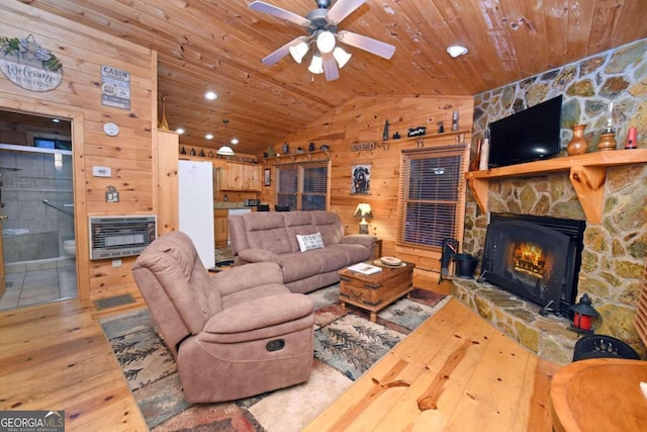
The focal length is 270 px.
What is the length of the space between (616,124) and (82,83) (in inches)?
197

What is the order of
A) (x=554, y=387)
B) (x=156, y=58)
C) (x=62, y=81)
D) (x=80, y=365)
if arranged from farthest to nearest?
(x=156, y=58) > (x=62, y=81) > (x=80, y=365) > (x=554, y=387)

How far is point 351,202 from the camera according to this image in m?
5.38

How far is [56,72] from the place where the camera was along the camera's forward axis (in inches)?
106

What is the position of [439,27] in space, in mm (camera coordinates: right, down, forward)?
(1031, -1676, 2438)

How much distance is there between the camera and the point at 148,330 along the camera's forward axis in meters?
2.41

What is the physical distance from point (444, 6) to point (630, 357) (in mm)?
2787

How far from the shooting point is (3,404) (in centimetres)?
154

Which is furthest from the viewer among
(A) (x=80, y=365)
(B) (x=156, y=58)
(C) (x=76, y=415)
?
(B) (x=156, y=58)

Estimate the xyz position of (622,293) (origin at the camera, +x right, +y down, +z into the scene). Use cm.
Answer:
(225, 59, 206)

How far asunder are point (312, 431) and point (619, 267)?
98.9 inches

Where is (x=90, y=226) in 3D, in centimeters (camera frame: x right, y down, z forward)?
(-251, 11, 294)

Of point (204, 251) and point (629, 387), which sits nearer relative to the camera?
point (629, 387)

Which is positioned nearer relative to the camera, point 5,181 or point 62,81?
point 62,81

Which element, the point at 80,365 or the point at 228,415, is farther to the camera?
the point at 80,365

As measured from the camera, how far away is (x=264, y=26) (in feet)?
9.64

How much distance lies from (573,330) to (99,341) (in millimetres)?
3806

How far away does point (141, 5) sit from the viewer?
261cm

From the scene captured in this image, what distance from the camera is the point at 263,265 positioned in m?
2.63

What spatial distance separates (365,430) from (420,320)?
1491 millimetres

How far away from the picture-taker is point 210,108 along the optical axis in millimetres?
4789

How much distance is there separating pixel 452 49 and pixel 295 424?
334 cm

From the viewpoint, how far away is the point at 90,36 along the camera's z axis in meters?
2.84
